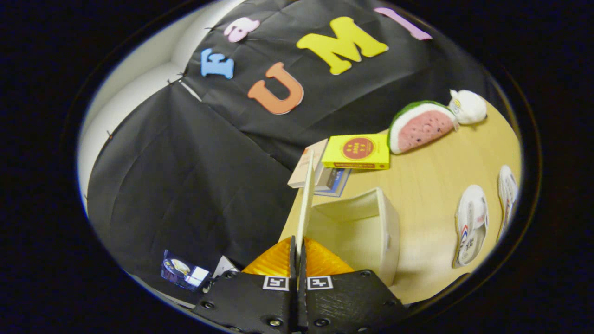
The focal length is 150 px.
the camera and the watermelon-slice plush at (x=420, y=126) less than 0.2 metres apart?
Nope.
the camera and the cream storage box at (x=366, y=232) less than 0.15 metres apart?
Nope.
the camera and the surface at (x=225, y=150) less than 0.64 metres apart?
Nope.
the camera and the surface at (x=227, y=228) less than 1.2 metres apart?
Yep.
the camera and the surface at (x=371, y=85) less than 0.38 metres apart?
Nope.
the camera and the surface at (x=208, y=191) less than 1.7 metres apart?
Yep.
